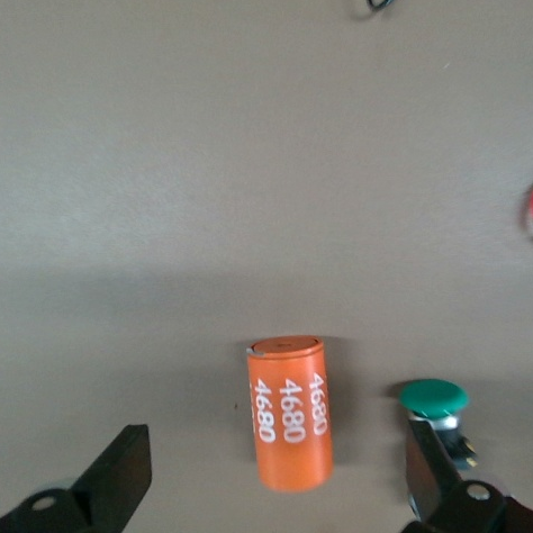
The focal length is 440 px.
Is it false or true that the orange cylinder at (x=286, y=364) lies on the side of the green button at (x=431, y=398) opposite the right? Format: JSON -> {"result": "true"}
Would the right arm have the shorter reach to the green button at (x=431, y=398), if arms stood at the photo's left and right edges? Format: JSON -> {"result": "yes"}
